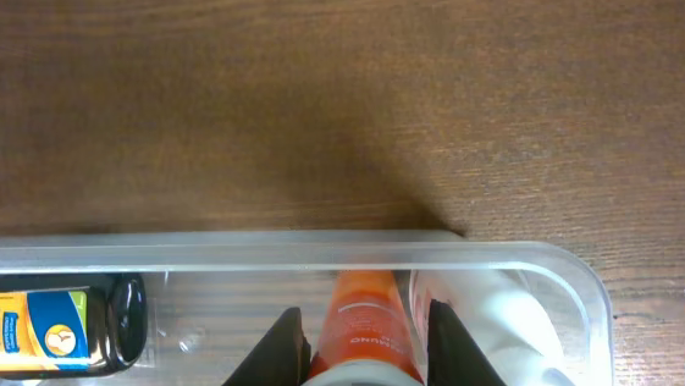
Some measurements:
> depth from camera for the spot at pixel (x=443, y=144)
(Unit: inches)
7.9
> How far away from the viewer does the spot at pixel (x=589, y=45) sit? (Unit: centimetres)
19.2
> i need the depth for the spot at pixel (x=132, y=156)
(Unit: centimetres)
21.3
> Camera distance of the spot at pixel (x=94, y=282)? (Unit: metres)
0.185
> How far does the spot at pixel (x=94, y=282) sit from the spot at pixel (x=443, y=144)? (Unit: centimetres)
18.0
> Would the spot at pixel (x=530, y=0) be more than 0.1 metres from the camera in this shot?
yes
